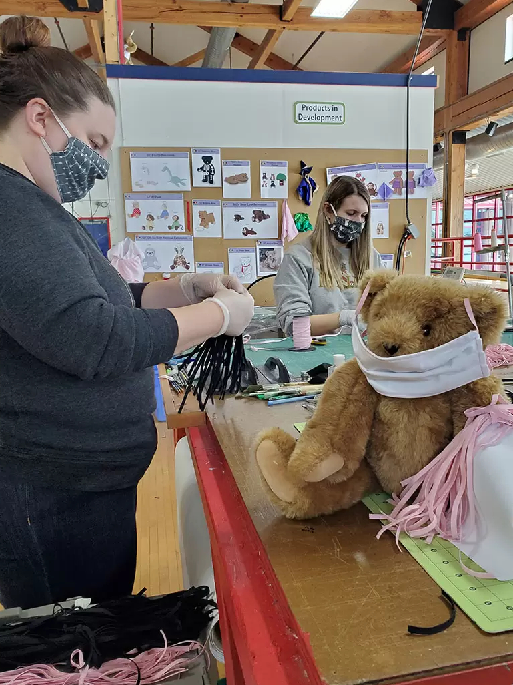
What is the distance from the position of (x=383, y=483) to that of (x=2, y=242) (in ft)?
1.92

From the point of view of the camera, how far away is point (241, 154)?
3.16m

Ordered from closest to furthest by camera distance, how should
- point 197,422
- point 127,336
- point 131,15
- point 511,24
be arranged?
point 127,336
point 197,422
point 131,15
point 511,24

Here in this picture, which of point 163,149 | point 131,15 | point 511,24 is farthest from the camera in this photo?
point 511,24

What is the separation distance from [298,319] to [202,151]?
5.78ft

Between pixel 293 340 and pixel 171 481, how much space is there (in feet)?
3.55

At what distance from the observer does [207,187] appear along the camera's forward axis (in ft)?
10.4

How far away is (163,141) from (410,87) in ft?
5.21

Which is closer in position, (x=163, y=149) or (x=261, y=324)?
(x=261, y=324)

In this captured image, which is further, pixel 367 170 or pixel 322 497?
pixel 367 170

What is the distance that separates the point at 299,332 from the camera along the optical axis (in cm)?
175

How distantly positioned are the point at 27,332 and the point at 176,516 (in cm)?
161

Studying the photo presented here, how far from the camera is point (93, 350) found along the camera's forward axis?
2.28 ft

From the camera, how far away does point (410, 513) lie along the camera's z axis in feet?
1.96

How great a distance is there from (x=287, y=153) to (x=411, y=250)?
104 centimetres

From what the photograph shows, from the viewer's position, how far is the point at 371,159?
3.28 meters

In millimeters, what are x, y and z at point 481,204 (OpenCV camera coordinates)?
(4394, -2692, 10044)

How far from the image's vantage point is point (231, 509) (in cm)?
74

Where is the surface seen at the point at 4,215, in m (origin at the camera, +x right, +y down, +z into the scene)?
(-0.33, -0.17, 0.68)

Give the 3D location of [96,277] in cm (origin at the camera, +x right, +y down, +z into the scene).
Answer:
(-25, -10, 82)

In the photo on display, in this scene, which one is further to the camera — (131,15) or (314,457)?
(131,15)

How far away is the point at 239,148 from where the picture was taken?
3155 millimetres

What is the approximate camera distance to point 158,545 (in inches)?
75.7
